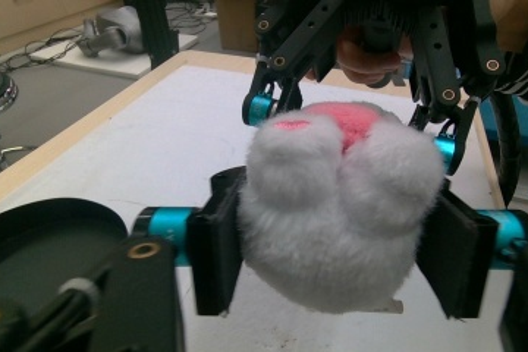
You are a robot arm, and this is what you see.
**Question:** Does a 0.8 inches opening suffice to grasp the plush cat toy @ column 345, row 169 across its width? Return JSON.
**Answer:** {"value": false}

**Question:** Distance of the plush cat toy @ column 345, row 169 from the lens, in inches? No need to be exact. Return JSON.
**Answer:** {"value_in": 3}

